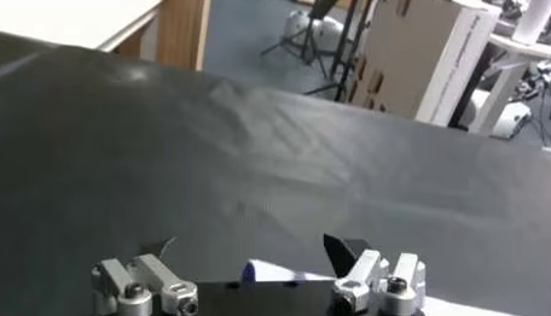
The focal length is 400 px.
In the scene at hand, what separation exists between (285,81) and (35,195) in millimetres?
2676

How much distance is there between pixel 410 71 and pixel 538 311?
1162 millimetres

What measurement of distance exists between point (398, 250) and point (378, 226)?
0.086 feet

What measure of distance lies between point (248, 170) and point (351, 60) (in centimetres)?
202.4

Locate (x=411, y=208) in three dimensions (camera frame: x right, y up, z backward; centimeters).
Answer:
(11.7, -4.3, -35.8)

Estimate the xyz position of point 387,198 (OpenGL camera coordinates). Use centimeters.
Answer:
(9.7, -3.5, -36.2)

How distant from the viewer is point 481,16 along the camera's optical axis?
1.123m

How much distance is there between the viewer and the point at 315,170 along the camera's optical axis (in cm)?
37.2

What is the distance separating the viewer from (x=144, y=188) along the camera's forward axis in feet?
0.956

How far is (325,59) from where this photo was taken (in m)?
3.520

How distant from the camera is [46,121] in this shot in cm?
33.2

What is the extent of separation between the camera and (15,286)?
198 millimetres

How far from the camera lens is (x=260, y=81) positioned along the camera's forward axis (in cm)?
275.4

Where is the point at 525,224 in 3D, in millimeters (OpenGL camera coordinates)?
(223, -60, -379)

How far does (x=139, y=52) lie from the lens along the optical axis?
101.9 cm

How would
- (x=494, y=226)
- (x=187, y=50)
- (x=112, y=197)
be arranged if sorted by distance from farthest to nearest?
1. (x=187, y=50)
2. (x=494, y=226)
3. (x=112, y=197)

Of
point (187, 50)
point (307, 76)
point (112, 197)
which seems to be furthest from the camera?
point (307, 76)

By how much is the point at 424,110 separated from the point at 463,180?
89.8 centimetres

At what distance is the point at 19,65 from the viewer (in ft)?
1.332

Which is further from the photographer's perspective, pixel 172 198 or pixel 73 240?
pixel 172 198

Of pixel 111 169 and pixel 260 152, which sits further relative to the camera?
pixel 260 152

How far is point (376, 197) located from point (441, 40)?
98.6cm
